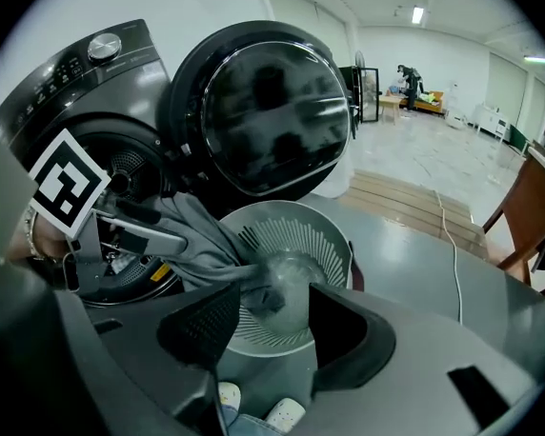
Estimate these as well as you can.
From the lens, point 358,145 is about 1658 millimetres away.
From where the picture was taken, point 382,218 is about 581 millimetres away.
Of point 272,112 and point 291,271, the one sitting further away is point 291,271.
